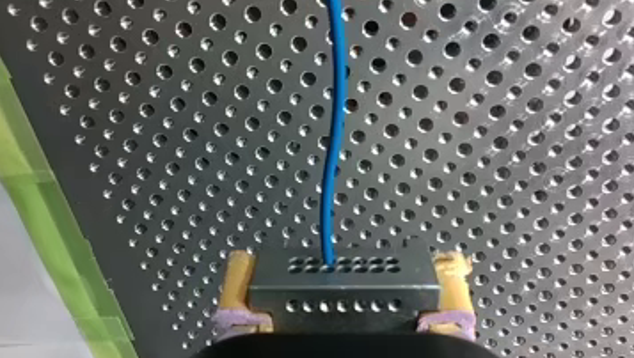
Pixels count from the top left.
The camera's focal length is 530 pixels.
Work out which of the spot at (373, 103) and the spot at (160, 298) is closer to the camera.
spot at (373, 103)
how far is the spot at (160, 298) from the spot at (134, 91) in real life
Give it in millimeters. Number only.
161
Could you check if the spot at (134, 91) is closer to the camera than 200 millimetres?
no
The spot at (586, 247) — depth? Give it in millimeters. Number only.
335
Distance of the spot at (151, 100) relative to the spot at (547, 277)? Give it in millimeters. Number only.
276
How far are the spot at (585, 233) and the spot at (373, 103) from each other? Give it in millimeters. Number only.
158
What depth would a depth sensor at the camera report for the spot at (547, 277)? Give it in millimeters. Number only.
350
